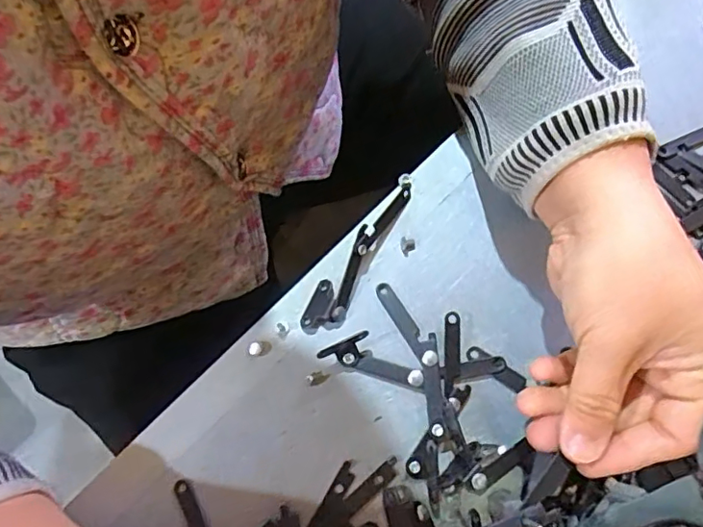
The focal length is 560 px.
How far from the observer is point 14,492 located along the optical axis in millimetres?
250

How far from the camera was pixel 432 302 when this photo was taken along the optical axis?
1.024ft

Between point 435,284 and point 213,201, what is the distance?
138 mm

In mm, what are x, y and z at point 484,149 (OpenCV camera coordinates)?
(71, -61, 300)

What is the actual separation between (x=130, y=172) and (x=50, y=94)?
0.052 meters

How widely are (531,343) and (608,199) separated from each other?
0.101 meters

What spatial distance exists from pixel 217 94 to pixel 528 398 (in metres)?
0.203

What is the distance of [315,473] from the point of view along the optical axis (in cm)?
28.9

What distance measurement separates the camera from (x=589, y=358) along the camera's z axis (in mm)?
231

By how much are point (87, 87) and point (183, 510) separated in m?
0.205

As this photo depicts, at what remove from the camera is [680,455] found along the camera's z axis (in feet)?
0.750

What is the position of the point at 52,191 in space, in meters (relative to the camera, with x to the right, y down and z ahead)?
(-0.123, -0.029, 0.231)

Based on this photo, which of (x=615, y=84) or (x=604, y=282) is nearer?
(x=604, y=282)

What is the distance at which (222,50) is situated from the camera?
0.831 feet

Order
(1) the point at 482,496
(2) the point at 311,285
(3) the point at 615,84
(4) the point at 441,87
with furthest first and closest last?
(4) the point at 441,87 → (2) the point at 311,285 → (1) the point at 482,496 → (3) the point at 615,84

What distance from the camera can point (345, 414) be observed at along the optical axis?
0.975 ft

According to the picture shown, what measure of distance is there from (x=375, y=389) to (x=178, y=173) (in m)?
0.154

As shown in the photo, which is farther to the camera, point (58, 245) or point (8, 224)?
point (58, 245)

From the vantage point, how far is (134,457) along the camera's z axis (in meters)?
0.289

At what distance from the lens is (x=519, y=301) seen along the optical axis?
311 millimetres

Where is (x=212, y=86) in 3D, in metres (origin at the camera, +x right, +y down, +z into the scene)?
(-0.065, -0.083, 0.262)

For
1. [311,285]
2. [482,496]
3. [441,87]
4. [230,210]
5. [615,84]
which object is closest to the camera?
[615,84]

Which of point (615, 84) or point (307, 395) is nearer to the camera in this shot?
point (615, 84)
